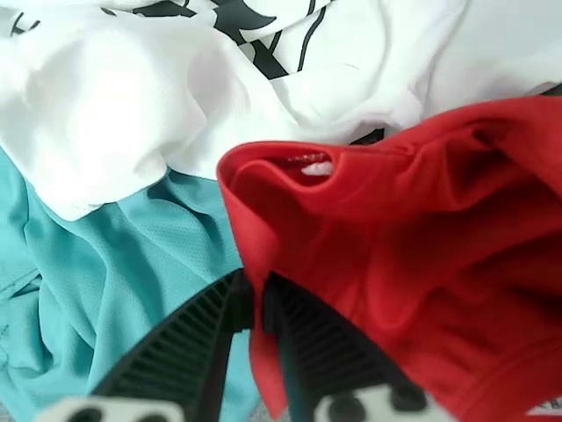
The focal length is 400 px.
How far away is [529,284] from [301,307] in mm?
87

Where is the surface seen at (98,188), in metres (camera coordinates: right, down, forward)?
(-0.065, -0.009, 0.142)

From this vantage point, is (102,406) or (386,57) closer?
(102,406)

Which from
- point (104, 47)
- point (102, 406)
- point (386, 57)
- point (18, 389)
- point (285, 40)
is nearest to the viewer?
point (102, 406)

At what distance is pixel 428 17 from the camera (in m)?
0.14

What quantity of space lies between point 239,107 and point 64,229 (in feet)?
0.36

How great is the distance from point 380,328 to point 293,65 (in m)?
0.11

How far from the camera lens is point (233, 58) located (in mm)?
151

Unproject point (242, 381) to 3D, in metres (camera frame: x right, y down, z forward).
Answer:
(-0.015, 0.069, 0.165)

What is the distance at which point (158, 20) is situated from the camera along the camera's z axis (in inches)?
5.39

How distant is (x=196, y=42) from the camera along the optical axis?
0.14 meters

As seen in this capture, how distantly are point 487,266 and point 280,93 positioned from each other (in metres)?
0.10

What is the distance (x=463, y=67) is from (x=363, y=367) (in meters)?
0.11

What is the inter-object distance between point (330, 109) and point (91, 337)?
144 millimetres

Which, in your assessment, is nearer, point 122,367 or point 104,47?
point 122,367

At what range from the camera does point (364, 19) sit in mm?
144

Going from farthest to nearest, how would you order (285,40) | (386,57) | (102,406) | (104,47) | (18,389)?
(18,389) > (285,40) > (386,57) > (104,47) > (102,406)

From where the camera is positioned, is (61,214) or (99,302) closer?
(61,214)

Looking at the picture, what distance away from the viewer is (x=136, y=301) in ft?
0.54

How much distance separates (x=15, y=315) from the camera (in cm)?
19.7

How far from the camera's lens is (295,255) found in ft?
0.47

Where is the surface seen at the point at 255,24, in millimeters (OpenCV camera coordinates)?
(-10, -77, 161)

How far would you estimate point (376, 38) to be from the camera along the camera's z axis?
142 mm
